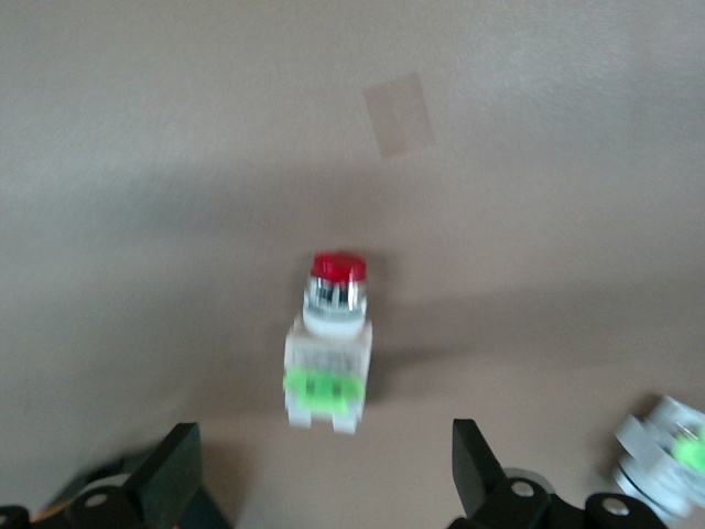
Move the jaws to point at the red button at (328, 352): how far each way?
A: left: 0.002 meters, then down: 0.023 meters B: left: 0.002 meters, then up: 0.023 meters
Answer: B
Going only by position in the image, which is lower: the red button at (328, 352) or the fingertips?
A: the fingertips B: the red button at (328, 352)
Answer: A
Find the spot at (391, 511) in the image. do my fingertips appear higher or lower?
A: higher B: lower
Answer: A
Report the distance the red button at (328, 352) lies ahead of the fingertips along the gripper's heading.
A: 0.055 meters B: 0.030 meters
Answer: B
